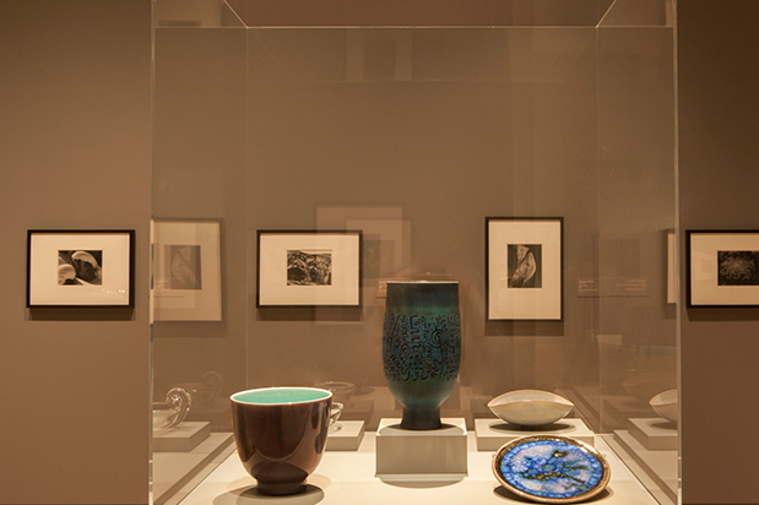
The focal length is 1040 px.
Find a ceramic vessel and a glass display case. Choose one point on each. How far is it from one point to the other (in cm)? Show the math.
Ceramic vessel: at (422, 348), depth: about 168.3 cm
Glass display case: at (419, 170), depth: about 172.0 cm
Offset in the image plane: about 29.1 cm
Depth offset = 172.0 - 168.3 = 3.7 cm
Total distance = sqrt(offset in the image plane^2 + depth offset^2) = sqrt(29.1^2 + 3.7^2) = 29.3 cm
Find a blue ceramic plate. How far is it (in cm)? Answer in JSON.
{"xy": [551, 468], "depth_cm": 162.8}
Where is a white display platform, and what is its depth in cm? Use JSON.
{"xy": [400, 497], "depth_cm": 159.3}
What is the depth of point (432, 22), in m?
1.73
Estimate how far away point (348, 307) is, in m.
1.74
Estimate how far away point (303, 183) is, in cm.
173.5
